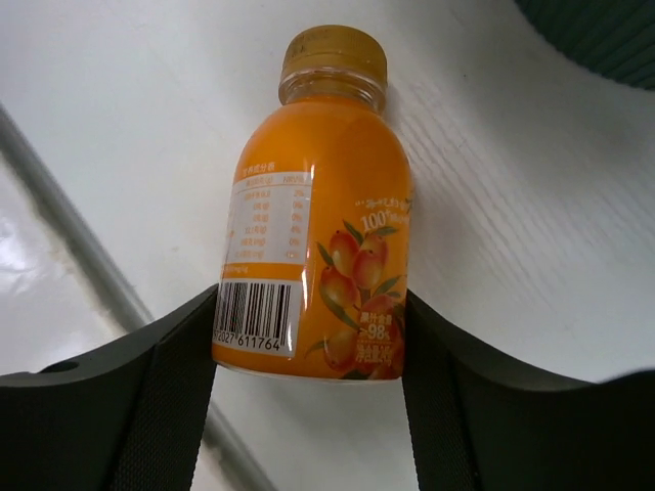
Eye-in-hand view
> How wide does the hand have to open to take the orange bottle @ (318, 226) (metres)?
I'd put it at 0.058 metres.
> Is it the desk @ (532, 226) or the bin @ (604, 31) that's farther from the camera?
The desk is further away.
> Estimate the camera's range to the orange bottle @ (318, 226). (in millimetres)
It's 111 millimetres away.
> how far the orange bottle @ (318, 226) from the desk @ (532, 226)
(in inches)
~4.1 inches
